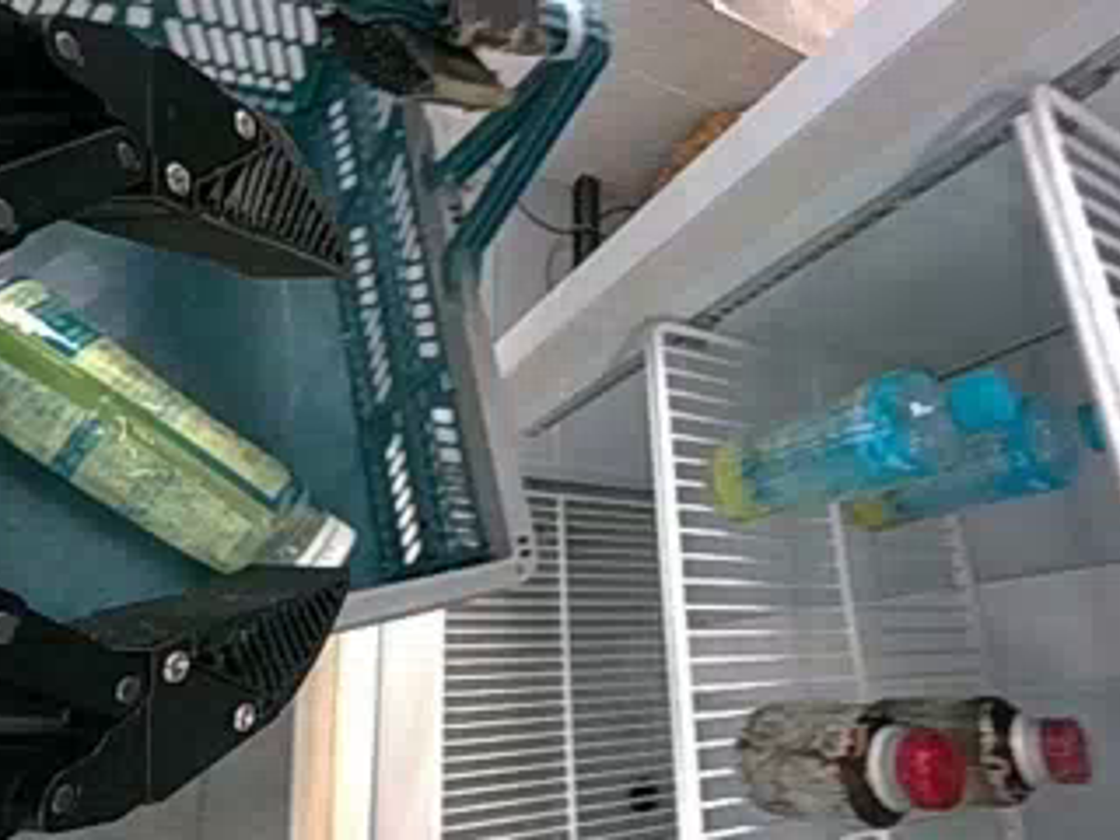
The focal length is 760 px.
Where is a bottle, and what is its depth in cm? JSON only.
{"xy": [841, 768], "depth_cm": 41.2}
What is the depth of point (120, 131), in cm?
11.7
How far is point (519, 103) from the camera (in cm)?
25.8
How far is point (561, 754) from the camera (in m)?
0.91
